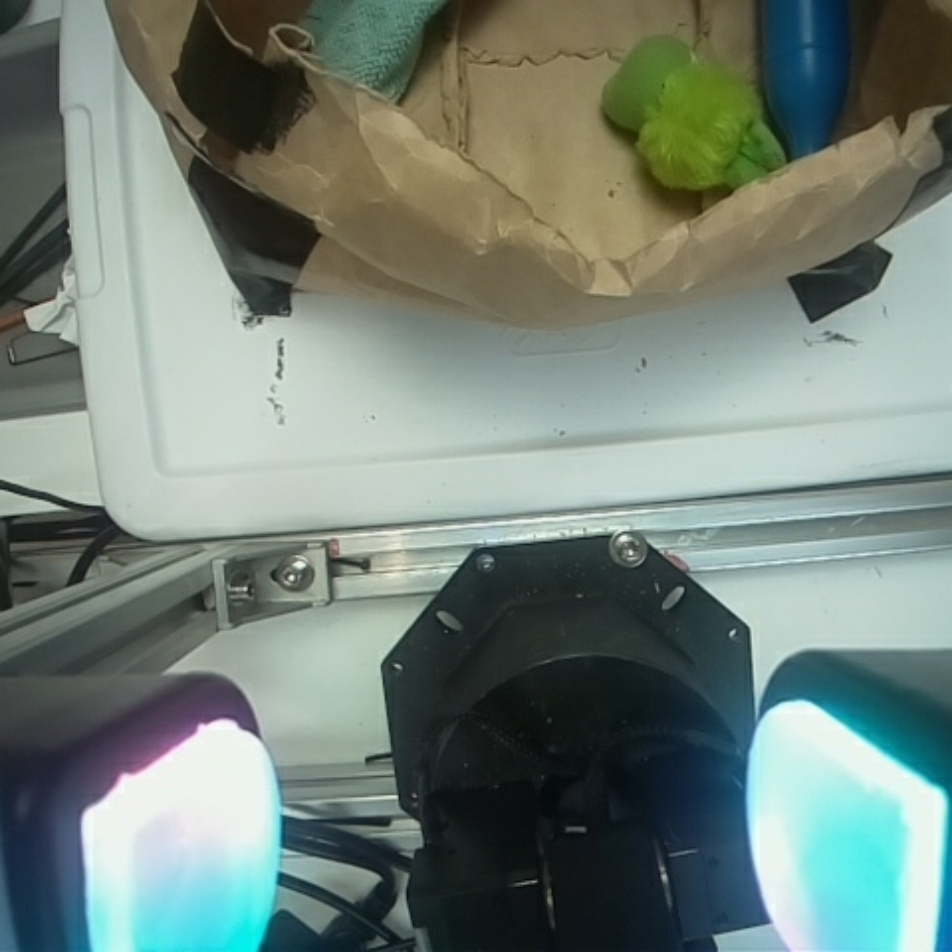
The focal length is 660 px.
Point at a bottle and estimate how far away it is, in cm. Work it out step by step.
Location: (802, 62)
Opposite edges: (764, 79), (847, 79)
Size in pixels = 847 − 764 = 83 px
Actual size ≈ 3.0 cm
Distance from the camera = focal length × actual size ÷ size in pixels = 660 × 3.0 ÷ 83 = 23.9 cm
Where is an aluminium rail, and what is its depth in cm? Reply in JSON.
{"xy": [782, 538], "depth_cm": 25.7}
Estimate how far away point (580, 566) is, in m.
0.24
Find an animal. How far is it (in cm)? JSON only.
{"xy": [693, 112], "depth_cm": 22.3}
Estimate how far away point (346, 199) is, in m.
0.14
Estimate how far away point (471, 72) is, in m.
0.26
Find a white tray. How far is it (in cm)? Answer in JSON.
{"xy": [560, 405], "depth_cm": 25.7}
